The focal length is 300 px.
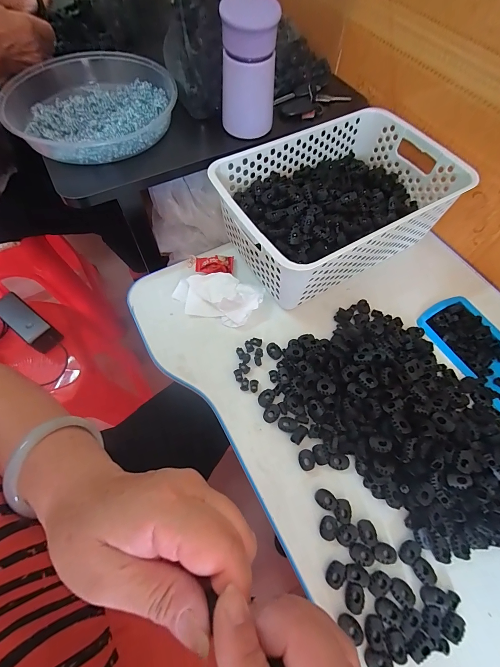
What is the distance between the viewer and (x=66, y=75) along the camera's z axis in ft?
1.60

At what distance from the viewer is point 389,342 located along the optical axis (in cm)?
37.8

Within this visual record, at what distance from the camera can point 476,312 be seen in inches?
17.17

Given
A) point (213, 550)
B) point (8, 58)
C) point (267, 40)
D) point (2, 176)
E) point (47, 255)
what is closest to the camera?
point (213, 550)

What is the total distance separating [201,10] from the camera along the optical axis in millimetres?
457

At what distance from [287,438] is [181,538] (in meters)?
0.22

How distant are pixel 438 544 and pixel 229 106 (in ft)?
1.90

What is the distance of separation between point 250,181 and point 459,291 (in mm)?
350

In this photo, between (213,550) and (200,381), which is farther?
(200,381)

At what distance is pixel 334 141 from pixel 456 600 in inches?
23.25

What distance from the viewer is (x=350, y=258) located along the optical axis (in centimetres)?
37.7

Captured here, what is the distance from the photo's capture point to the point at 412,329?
414mm

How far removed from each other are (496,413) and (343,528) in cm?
23.4

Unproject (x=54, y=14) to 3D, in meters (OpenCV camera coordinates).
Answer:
(-0.373, -0.609, 0.580)

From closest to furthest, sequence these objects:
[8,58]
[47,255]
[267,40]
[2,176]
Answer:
[267,40], [8,58], [2,176], [47,255]

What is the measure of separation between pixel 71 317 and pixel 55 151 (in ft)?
1.24

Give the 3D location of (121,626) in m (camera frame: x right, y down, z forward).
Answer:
(-0.095, 0.217, 0.225)

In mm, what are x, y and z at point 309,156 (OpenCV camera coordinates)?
(93, -278, 475)

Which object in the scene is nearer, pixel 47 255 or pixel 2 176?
pixel 2 176

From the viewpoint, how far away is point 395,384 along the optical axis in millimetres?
333

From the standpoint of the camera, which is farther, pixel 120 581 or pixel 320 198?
pixel 320 198

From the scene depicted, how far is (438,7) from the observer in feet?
1.29

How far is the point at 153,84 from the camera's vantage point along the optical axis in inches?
19.17
